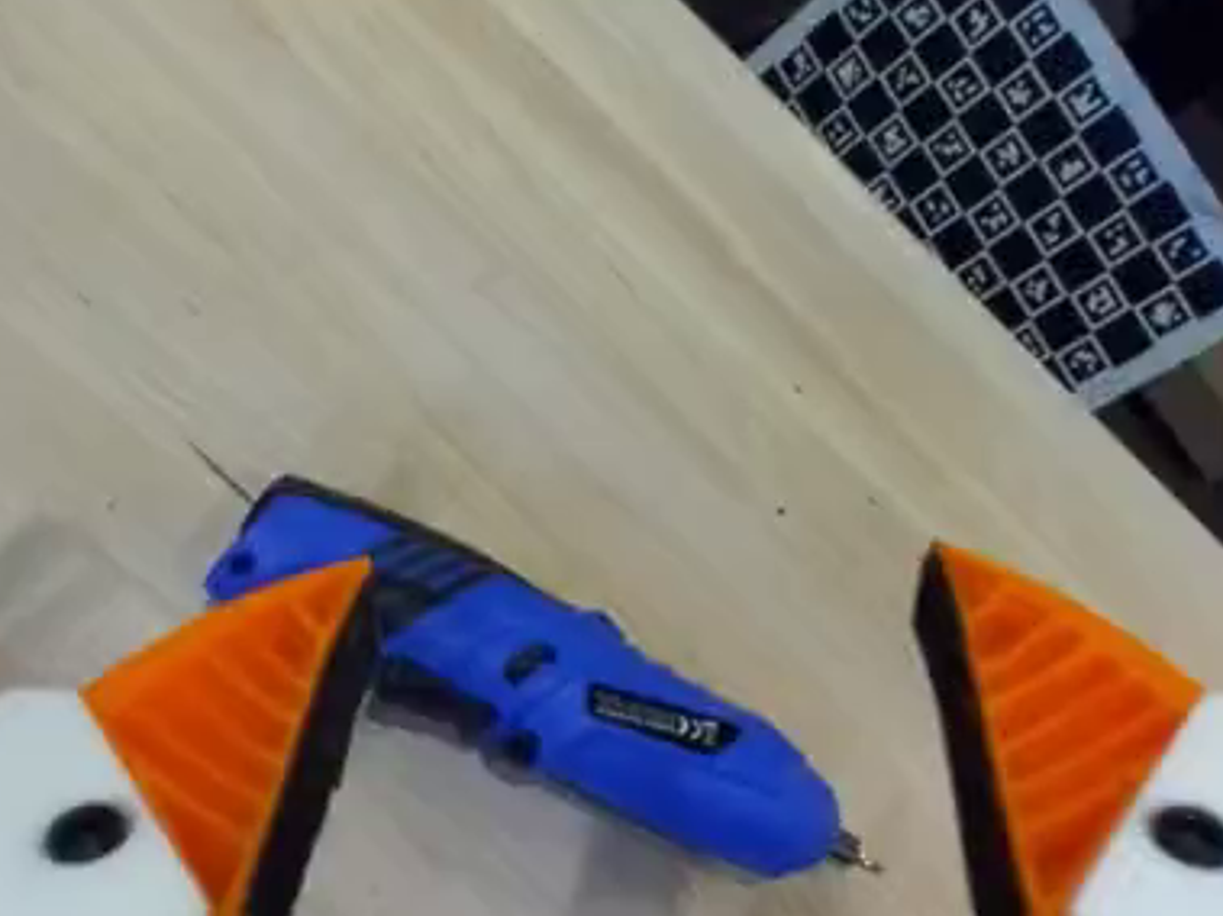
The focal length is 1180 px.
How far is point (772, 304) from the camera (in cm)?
49.3
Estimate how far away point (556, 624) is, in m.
0.349
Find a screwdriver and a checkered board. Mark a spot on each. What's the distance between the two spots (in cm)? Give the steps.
Screwdriver: pixel (527, 695), depth ~ 33.8 cm
Checkered board: pixel (1005, 153), depth ~ 142.0 cm
Offset in the image plane ~ 70.2 cm
Depth offset = 142.0 - 33.8 = 108.2 cm
Straight-line distance = sqrt(offset in the image plane**2 + depth offset**2) = sqrt(70.2**2 + 108.2**2) = 129.0 cm
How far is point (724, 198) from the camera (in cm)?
50.4
